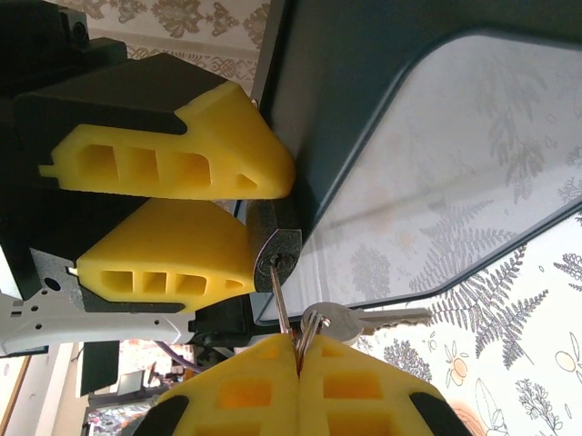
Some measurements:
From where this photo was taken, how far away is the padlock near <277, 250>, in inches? 4.1in
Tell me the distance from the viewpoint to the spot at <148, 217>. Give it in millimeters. 133mm
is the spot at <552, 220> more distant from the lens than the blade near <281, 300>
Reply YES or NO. YES
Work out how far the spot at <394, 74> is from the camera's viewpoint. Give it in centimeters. 6.6cm
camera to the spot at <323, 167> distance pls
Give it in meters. 0.095m
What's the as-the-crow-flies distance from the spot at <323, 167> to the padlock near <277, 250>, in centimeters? 2.8cm
